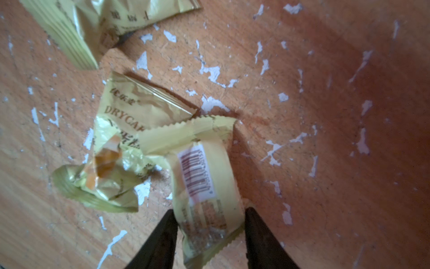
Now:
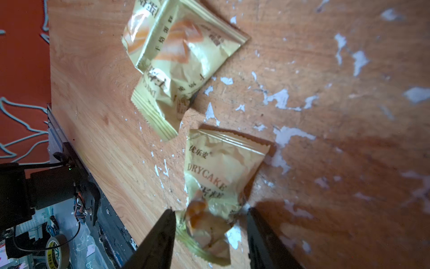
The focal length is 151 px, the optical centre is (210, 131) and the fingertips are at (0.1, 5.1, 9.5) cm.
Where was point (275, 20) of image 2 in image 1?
[225, 5]
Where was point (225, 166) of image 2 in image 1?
[153, 117]
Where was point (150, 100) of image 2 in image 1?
[61, 3]
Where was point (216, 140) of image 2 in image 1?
[145, 91]
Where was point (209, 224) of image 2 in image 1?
[120, 176]
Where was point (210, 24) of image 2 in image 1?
out of view
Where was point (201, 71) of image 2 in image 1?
[147, 8]
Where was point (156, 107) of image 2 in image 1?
[72, 16]
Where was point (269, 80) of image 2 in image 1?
[208, 54]
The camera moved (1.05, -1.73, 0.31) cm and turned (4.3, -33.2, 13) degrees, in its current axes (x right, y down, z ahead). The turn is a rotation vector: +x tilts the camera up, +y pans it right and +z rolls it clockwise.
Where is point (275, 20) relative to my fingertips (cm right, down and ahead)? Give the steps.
Same point in image 1: (225, 5)
Lens distortion: small
Without the rotation = (225, 5) rotated by (-4.3, 33.2, -13) degrees = (290, -9)
Shift in y = -9 - 20 = -29 px
Pixels from centre = -9 - 131 = -140 px
Depth = (focal length × move down - pixels from centre × move ahead) / shift = (151 × (-1.73) - (-140) × 0.31) / (-29) = (-261.23 - (-43.4)) / (-29) = -217.83 / (-29) = 7.5 cm
Right of the camera ≈ 3.2 cm
Down from the camera ≈ -5.2 cm
Offset = (right, down, depth) - fingertips = (3.2, -5.2, 7.5) - (0.1, 5.1, 9.5) = (3.1, -10.3, -2.0) cm
Would the fingertips close on that exact spot? no
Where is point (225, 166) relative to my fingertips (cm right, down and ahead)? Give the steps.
Same point in image 1: (153, 117)
Lens distortion: small, but non-square pixels can throw off triangulation
Estimated depth ≈ 8.4 cm
Right of the camera ≈ 0.8 cm
Down from the camera ≈ 1.8 cm
Offset = (right, down, depth) - fingertips = (0.8, 1.8, 8.4) - (0.1, 5.1, 9.5) = (0.7, -3.3, -1.1) cm
Would the fingertips close on that exact spot? no
